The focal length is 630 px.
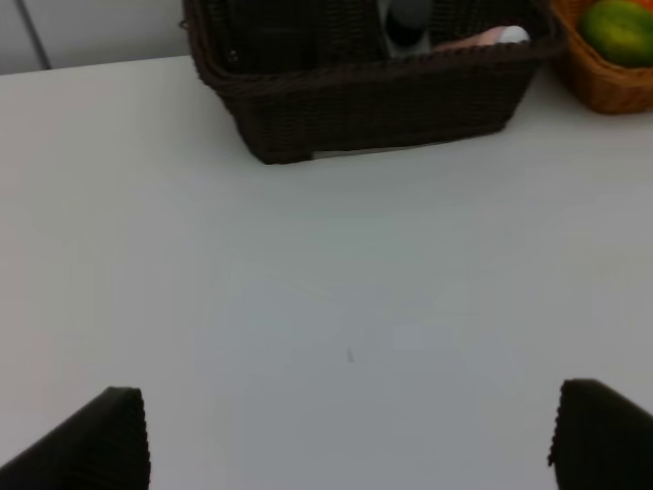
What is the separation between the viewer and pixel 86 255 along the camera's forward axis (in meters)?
0.487

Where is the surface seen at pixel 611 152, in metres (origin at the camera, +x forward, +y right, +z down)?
(0.566, 0.253, -0.082)

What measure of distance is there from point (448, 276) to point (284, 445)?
0.177 meters

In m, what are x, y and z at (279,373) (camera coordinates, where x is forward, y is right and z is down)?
(0.422, -0.031, 0.086)

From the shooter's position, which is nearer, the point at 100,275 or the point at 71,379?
the point at 71,379

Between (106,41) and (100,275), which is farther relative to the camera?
(106,41)

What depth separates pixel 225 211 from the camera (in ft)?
1.696

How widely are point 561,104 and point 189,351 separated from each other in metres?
0.421

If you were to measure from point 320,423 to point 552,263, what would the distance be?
8.63 inches

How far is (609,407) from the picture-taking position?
98 mm

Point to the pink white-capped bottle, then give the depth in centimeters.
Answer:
(482, 37), 54.4 centimeters

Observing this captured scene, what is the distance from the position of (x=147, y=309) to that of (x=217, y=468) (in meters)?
0.131

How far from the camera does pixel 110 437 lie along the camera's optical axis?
99 mm

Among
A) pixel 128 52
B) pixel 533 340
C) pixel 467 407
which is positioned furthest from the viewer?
pixel 128 52

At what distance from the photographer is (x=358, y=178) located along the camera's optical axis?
543 millimetres

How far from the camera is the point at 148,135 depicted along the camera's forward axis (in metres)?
0.578

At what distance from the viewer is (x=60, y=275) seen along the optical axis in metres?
0.474

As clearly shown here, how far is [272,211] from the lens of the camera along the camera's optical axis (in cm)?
51.8
